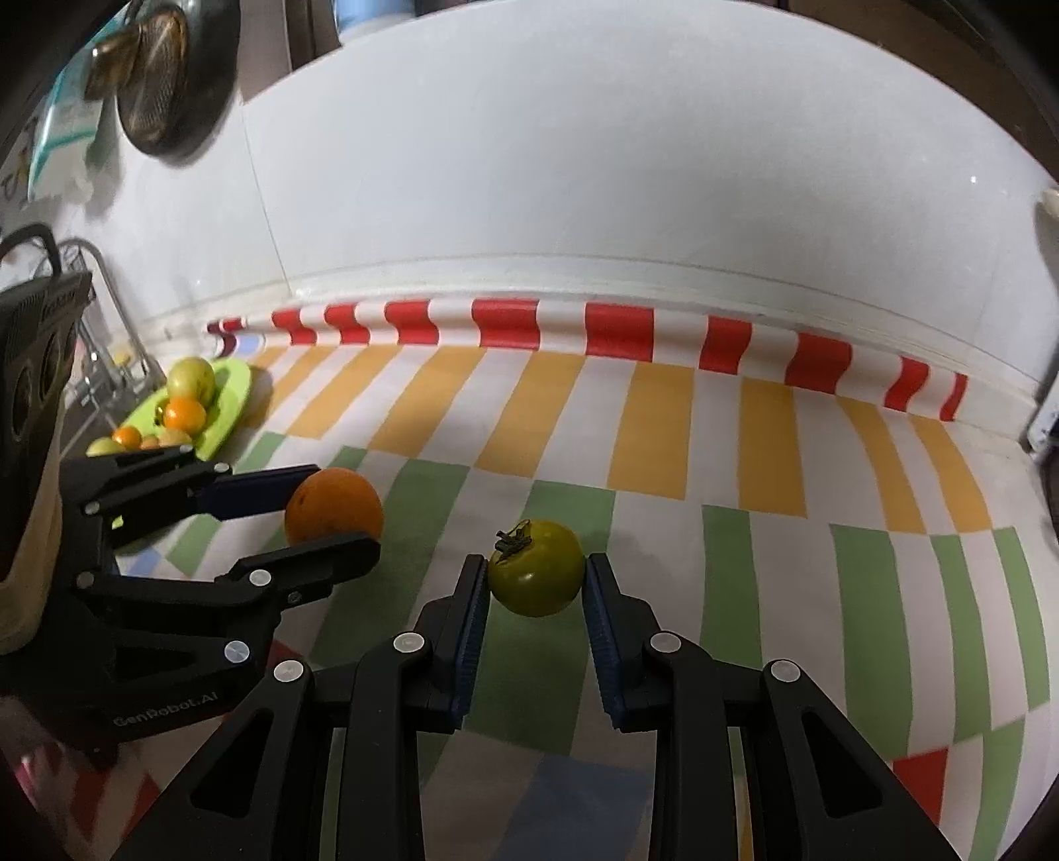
Query: In the camera image, which way does the gripper travel when it goes straight from the green tomato at pixel (538,560) over to the big orange at pixel (332,501): right or left?
Result: Left.
Query: With only rightward moves allowed in the camera's view, which of the big orange at pixel (332,501) or the green tomato at pixel (538,560) should be moved to close the gap between them?
Result: The big orange.
Query: If I pad the canvas so the green plate at pixel (233,371) ends up centred, which side needs the extra padding, left or right?
Result: Left.
